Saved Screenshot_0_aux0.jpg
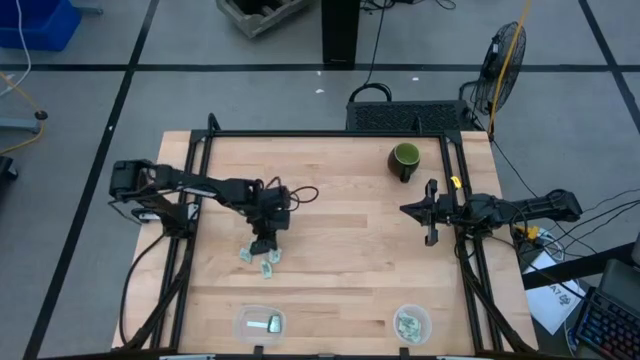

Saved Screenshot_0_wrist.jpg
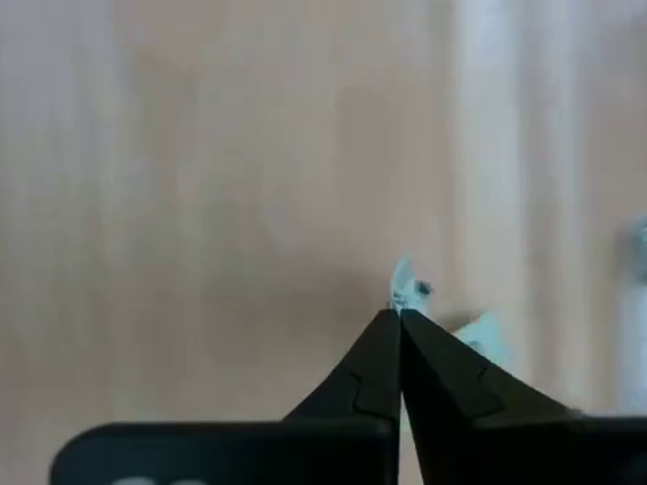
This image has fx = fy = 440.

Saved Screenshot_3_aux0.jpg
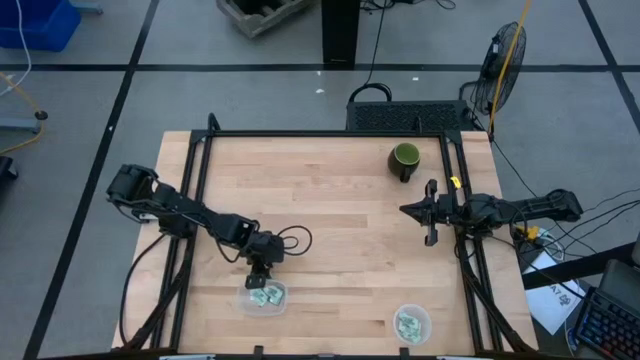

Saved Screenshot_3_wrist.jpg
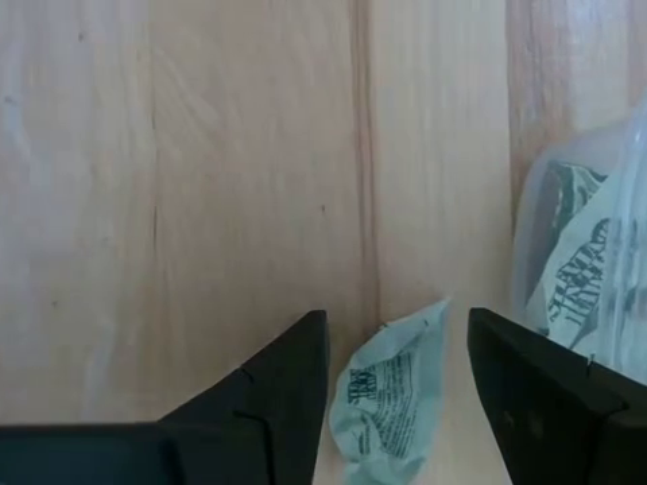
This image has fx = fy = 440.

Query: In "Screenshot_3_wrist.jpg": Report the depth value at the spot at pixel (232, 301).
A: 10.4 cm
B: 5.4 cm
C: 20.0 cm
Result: A
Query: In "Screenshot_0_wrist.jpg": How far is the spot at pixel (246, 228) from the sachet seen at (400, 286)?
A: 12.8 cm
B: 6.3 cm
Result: B
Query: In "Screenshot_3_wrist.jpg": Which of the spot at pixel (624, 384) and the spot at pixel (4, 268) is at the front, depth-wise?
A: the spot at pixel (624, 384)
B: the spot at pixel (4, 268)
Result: A
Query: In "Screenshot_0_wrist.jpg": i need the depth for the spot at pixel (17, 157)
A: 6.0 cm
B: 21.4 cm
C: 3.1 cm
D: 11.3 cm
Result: D
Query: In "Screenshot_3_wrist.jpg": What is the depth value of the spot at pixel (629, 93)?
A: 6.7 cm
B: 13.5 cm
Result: B
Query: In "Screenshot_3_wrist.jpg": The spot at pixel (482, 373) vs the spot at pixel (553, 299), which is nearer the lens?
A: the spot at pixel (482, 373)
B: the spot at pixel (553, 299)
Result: A
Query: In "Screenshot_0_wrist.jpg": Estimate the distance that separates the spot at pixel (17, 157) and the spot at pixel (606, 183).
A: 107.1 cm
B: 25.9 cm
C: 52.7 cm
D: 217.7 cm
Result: B
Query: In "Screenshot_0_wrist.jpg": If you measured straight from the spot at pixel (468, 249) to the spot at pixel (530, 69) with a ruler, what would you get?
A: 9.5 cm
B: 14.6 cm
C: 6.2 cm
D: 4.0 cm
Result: A
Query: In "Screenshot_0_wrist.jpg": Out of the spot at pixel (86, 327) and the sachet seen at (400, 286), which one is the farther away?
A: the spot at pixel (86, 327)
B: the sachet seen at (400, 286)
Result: B
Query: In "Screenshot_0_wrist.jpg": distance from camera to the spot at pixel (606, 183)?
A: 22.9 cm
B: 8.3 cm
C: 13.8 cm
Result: A
